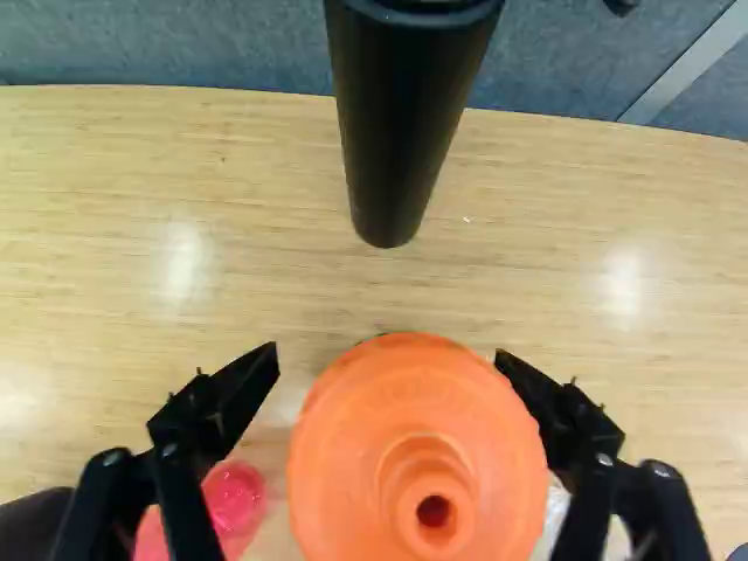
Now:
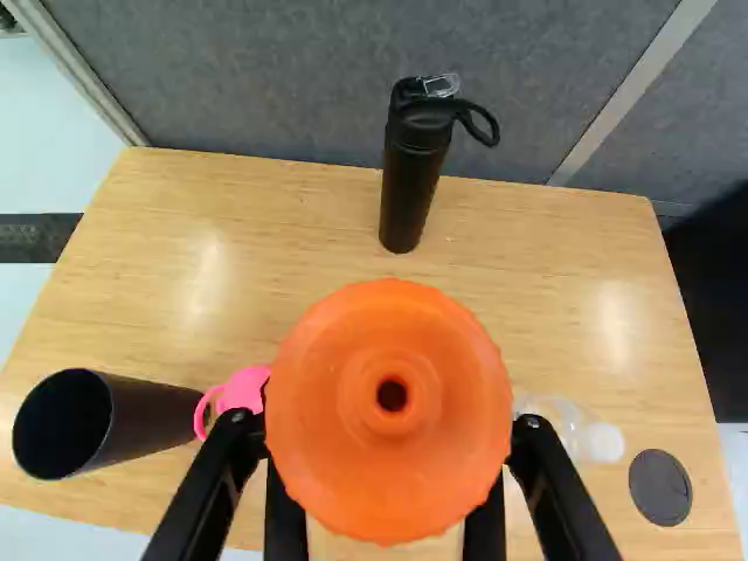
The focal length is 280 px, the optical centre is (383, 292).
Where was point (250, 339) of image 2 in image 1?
[145, 408]
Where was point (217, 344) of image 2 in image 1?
[94, 417]
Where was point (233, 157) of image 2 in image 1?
[112, 86]
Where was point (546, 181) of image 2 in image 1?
[620, 116]
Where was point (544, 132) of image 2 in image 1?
[641, 26]
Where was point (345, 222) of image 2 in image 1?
[297, 195]
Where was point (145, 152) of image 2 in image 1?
out of view
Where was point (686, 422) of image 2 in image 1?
out of view
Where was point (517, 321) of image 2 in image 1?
[578, 361]
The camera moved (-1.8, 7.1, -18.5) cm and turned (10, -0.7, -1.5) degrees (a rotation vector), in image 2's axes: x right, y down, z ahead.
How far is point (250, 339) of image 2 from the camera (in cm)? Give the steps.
Match in image 1: (145, 408)
Lens distortion: small
Corrected for the turn = (145, 408) rotated by (-10, 0.7, 1.5) degrees = (125, 462)
Shift in x = 125 - 250 = -125 px
Pixels from centre = 125 - 383 = -258 px
Depth = (focal length * move right - pixels from centre * move ahead) / shift = (280 * (-1.8) - (-258) * (-18.5)) / (-125) = (-504 - 4773) / (-125) = -5277 / (-125) = 42.2 cm
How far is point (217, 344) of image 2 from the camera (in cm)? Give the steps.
Match in image 1: (94, 417)
Lens distortion: too large to triangulate
Depth by eye ~ 41.1 cm
